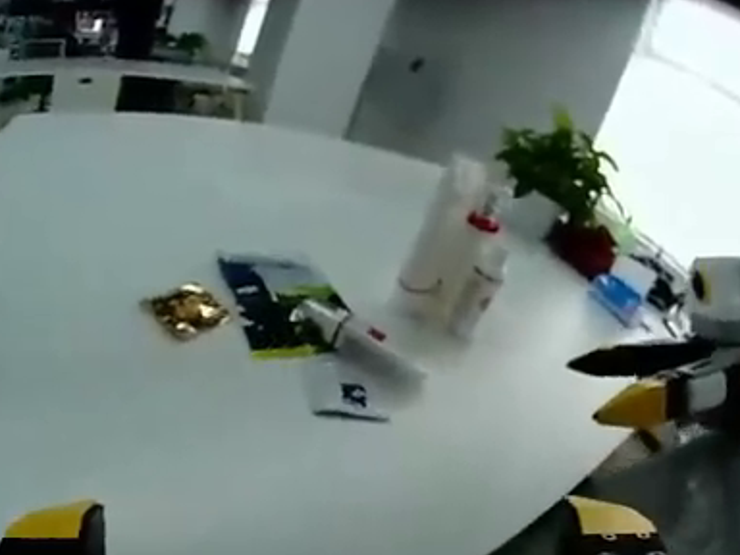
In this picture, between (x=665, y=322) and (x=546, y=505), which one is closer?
(x=546, y=505)

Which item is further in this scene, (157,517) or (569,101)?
(569,101)

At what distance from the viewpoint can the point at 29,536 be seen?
0.176ft

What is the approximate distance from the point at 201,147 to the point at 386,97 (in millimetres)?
2998

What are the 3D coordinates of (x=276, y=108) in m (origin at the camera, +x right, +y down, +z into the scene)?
(-0.623, -1.215, 2.676)

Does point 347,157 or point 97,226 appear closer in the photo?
point 97,226

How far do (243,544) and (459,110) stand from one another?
317.0 centimetres

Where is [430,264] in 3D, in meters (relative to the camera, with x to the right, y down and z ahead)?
(0.064, -0.014, 0.427)

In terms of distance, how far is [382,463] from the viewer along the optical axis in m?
0.266

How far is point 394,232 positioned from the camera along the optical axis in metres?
0.680

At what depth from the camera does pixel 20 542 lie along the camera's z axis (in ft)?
0.165

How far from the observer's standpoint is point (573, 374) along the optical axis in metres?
0.496

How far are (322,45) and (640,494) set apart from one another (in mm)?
2970

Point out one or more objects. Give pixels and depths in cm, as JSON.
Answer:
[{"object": "small flat sachet", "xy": [351, 401], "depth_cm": 30.4}, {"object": "potted plant", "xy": [559, 172], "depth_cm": 99.5}, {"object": "tall white tube", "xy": [442, 236], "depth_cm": 41.2}, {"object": "gold packet", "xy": [185, 309], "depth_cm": 32.6}, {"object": "white table", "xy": [47, 361], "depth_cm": 21.9}, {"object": "small white bottle", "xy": [357, 343], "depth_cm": 36.5}]

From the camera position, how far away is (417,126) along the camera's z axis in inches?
126.08

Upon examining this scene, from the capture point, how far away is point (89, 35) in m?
3.125

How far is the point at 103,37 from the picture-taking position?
10.637ft

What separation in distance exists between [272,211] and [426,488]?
442 mm
